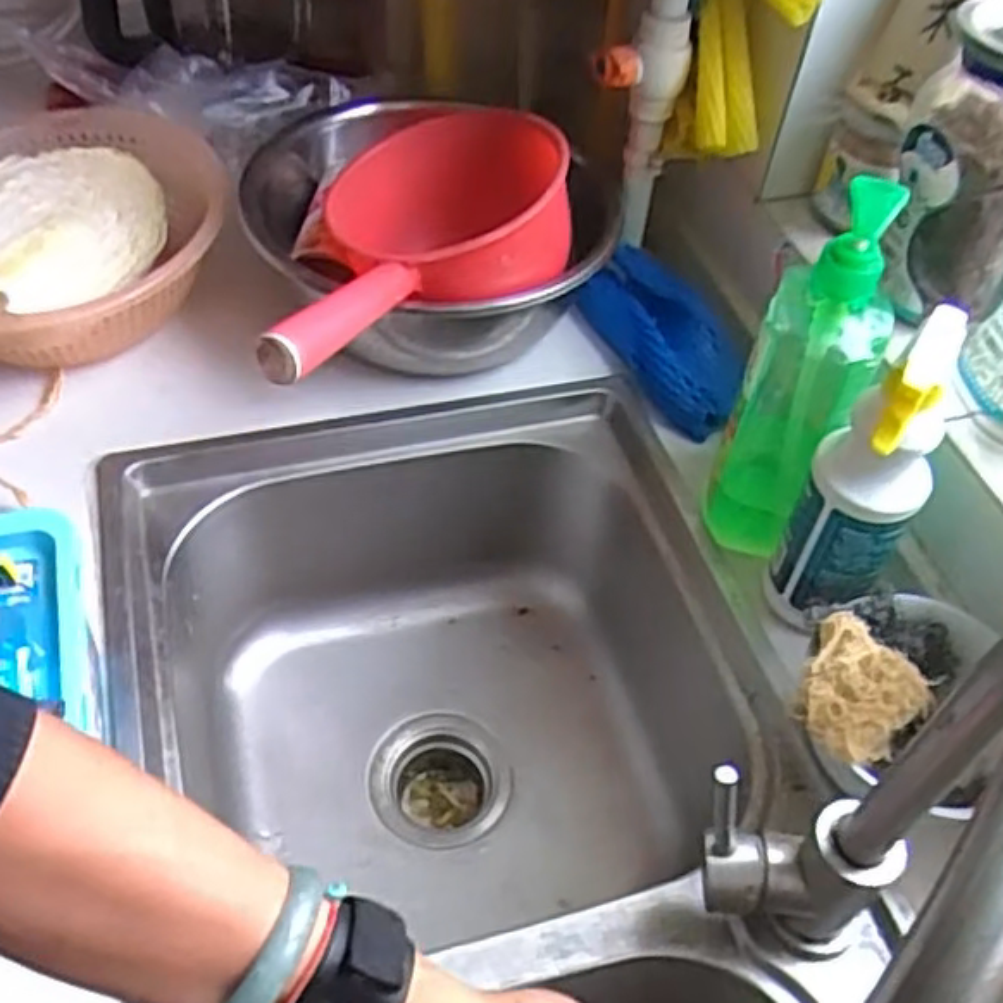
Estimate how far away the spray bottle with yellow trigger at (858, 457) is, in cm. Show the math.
Edge pixels: (968, 314), (774, 613)
True size ≈ 20.5 cm
Size in pixels = sqrt((968 - 774)^2 + (613 - 314)^2) = 356 px
Focal length ≈ 1010 px
Depth = focal length * true size / size in pixels = 1010 * 20.5 / 356 = 58.2 cm
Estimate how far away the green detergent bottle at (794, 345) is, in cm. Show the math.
Edge pixels: (881, 177), (741, 554)
True size ≈ 24.7 cm
Size in pixels = sqrt((881 - 741)^2 + (554 - 177)^2) = 402 px
Depth = focal length * true size / size in pixels = 1010 * 24.7 / 402 = 62.1 cm
